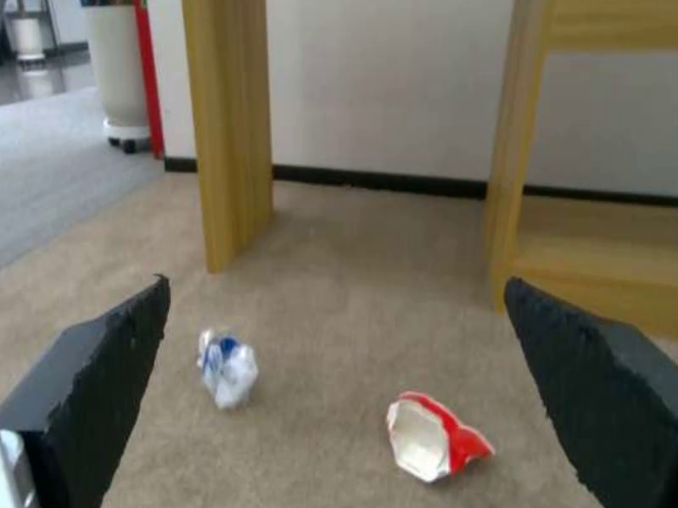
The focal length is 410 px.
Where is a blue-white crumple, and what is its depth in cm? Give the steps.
Pixel: (226, 371)
Endpoints: (201, 375), (255, 357)
Apparent span = sqrt((255 - 201)**2 + (375 - 357)**2) = 57 px
Real span ~ 9.8 cm
Distance = focal length * real span / apparent span = 410 * 9.8 / 57 = 70.5 cm
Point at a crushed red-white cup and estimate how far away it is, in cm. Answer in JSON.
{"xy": [433, 437], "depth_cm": 56.9}
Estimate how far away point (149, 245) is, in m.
1.23
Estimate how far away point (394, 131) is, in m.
1.50
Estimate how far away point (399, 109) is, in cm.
146.9
